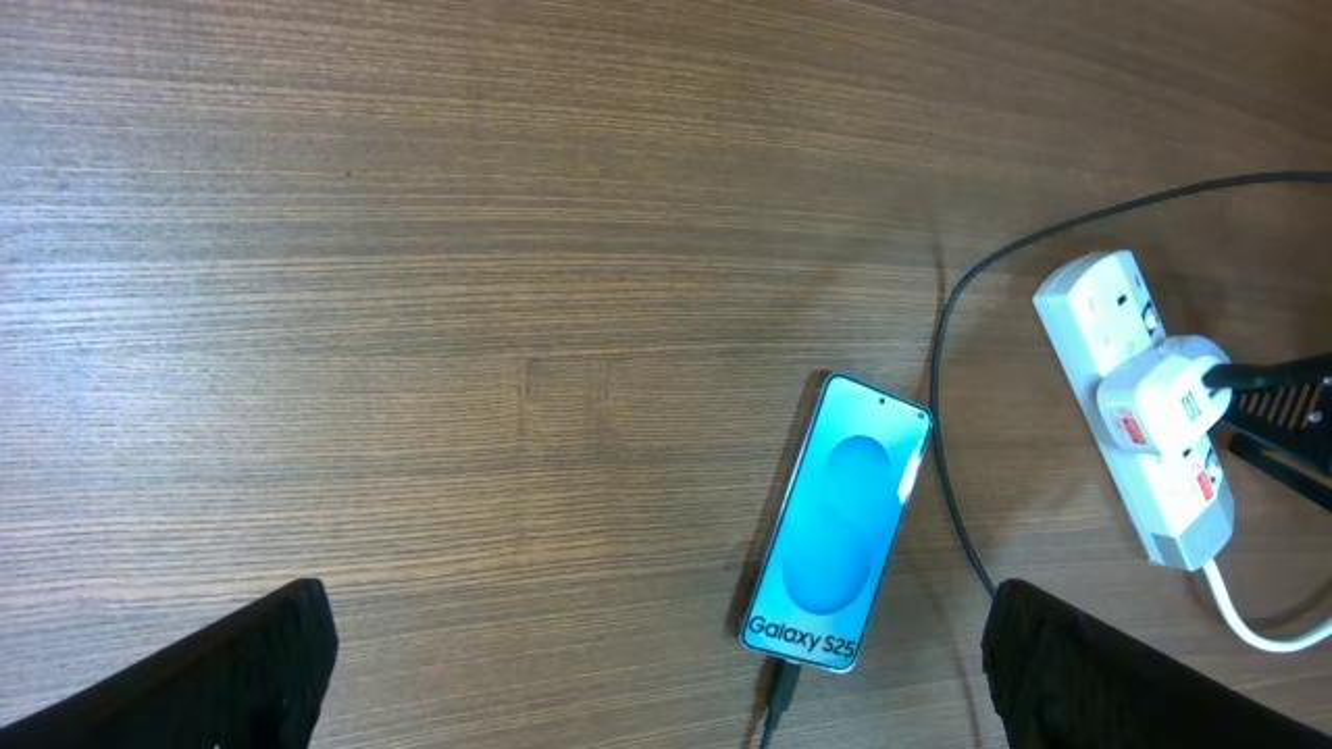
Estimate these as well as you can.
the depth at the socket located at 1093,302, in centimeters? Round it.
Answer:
37 centimeters.
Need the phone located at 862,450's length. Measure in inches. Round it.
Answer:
6 inches.
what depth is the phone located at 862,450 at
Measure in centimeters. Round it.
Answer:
35 centimeters.
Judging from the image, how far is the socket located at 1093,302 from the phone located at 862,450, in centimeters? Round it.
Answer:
16 centimeters.
